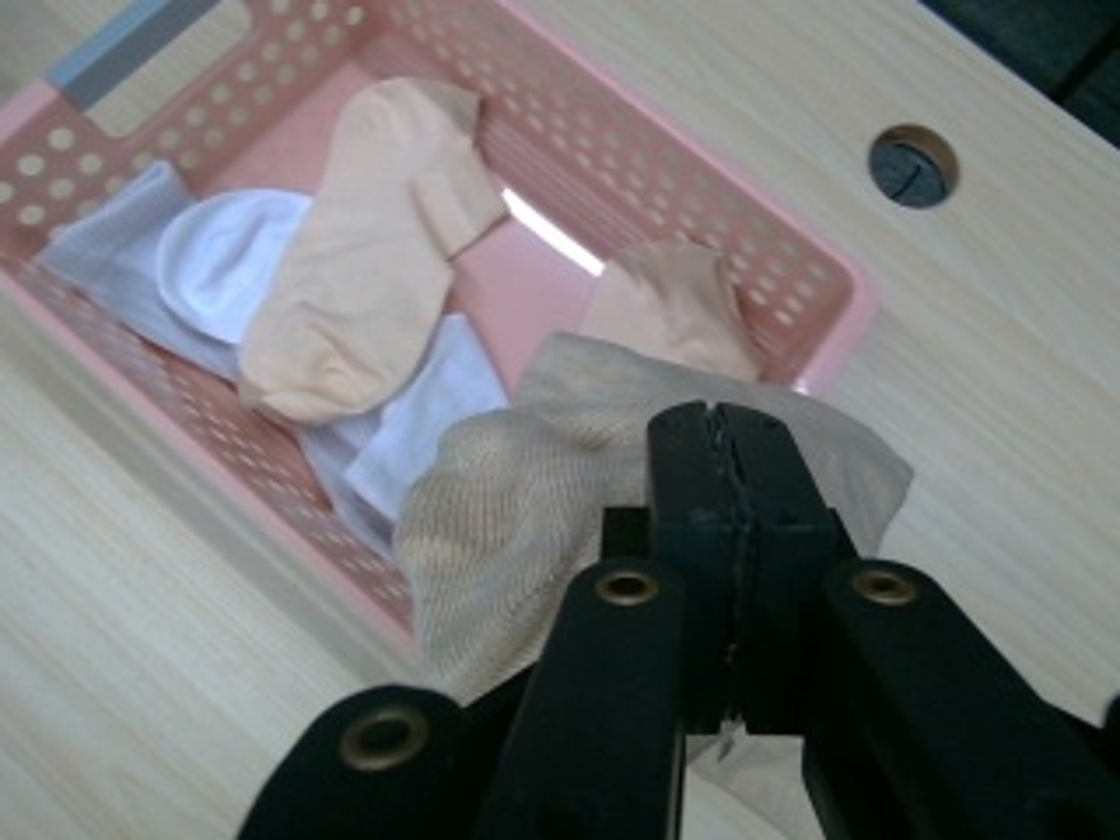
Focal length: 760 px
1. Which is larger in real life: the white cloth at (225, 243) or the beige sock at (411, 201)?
the beige sock
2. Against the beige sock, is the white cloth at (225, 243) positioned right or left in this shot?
left
